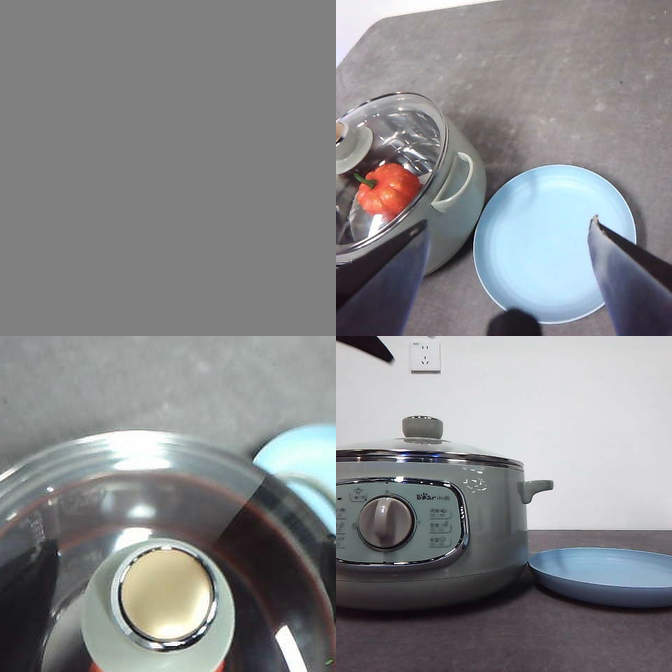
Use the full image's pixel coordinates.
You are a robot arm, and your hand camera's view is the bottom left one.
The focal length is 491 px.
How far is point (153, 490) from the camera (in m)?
0.322
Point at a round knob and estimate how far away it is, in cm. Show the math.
Location: (164, 597)
Opposite edges: (134, 627), (200, 561)
Span in pixels = sqrt((200 - 134)^2 + (627 - 561)^2) = 93 px
Actual span ≈ 3.9 cm
Depth = focal length * actual span / span in pixels = 491 * 3.9 / 93 = 20.6 cm
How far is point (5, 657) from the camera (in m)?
0.099
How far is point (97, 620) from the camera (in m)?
0.222
